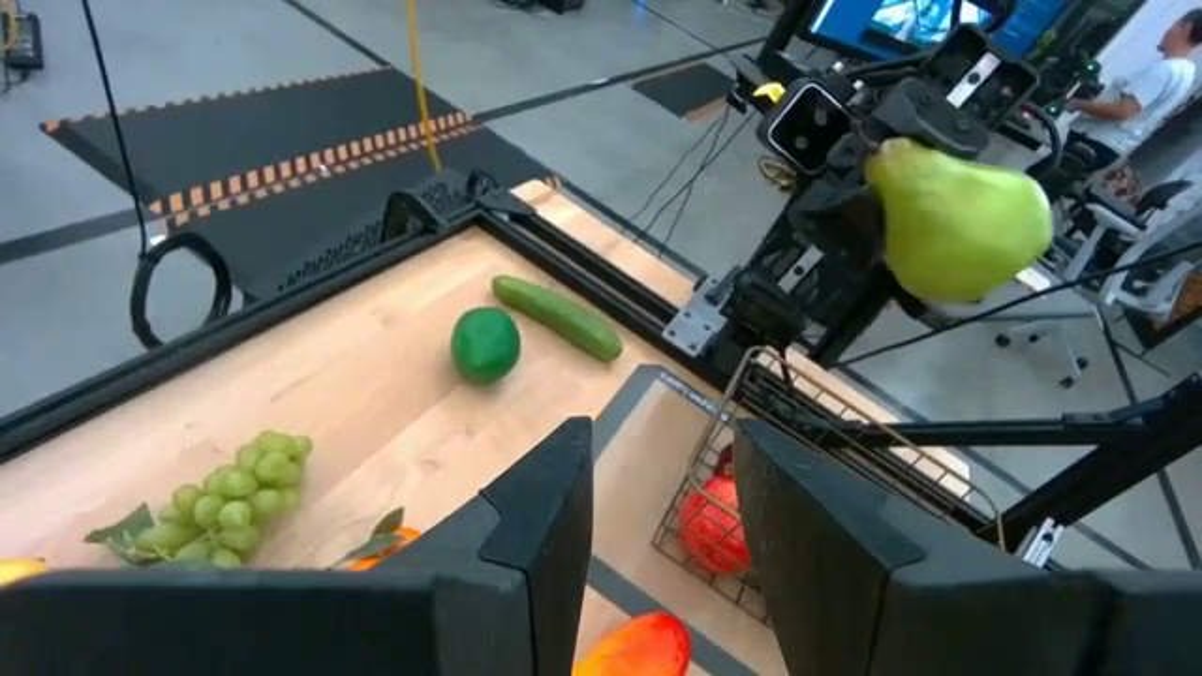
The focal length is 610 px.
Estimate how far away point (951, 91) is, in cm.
34.6
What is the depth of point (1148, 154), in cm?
335.9
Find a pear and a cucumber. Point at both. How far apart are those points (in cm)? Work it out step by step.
Pear: pixel (966, 207), depth ≈ 26.8 cm
Cucumber: pixel (532, 299), depth ≈ 68.4 cm
Gap across the image ≈ 24.2 cm
Depth gap = 68.4 − 26.8 = 41.6 cm
Distance = √(gap across the image² + depth gap²) = √(24.2² + 41.6²) = 48.1 cm
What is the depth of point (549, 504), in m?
0.073
